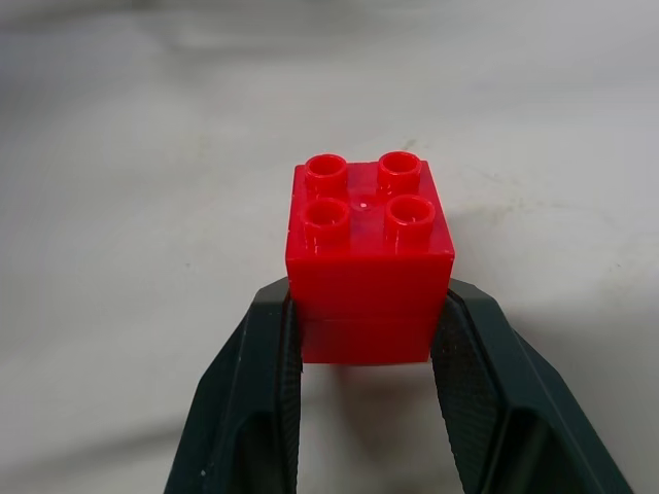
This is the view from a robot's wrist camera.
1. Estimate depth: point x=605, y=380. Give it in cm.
9.2cm
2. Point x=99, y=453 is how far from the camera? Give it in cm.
9.5cm
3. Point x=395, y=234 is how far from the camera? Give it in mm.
72mm
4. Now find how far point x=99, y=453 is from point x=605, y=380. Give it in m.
0.118m
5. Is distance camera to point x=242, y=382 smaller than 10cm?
Yes
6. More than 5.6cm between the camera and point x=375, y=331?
Yes
